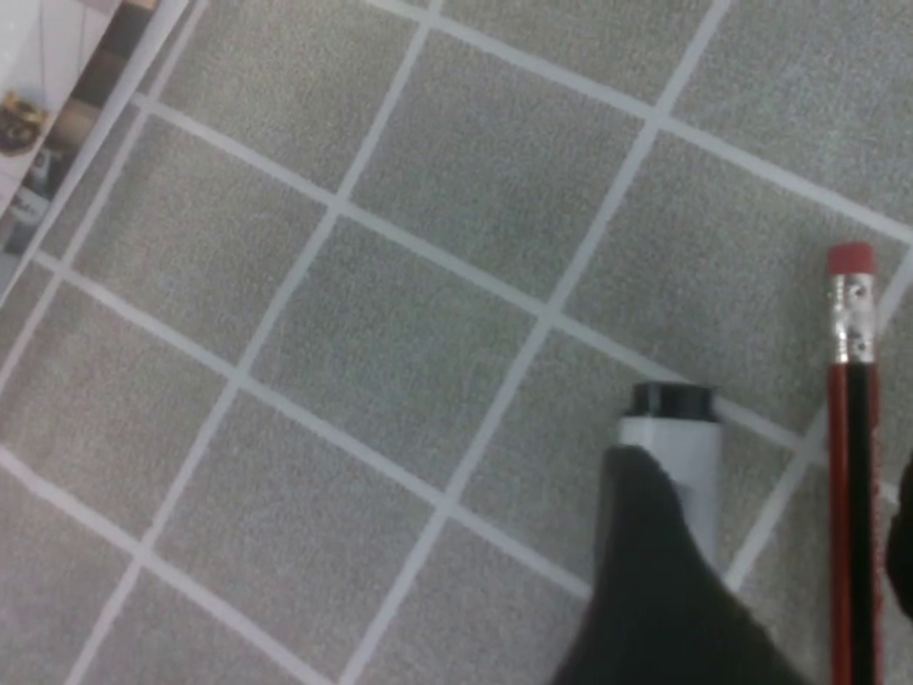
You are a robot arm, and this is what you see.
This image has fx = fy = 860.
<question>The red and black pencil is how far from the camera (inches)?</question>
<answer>Estimated at 5.4 in.</answer>
